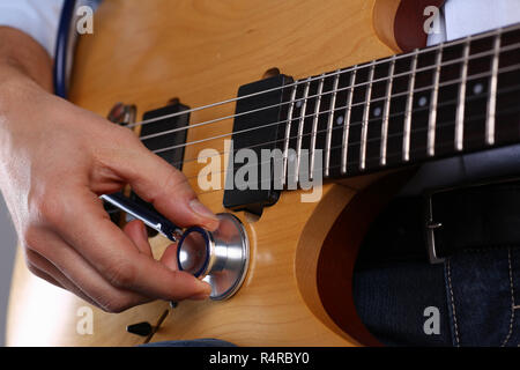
Operator: how far away is the stethoscope chest piece at x=216, y=256 from the fret wire at x=492, y=93
Measure in metres.
Robot: 0.193 meters.
Operator: What is the maximum extent of the black pickup at x=257, y=138? Measure in metres.
Robot: 0.084 meters.
Operator: How wide is the stethoscope chest piece at x=216, y=256, for grasping purposes? Measure in metres.
Robot: 0.045 meters.
Operator: For this image, determine the depth of the black pickup at x=257, y=138. Measure in metres.
Robot: 0.506 meters.
Operator: How broad is the black pickup at x=257, y=138? Measure in metres.
Robot: 0.032 meters.
Operator: What's the depth of the fret wire at x=492, y=93 in this frame? Measure in metres.
Robot: 0.397 meters.
Operator: the fret wire at x=492, y=93 how wide
Measure in metres.
Robot: 0.003 meters.
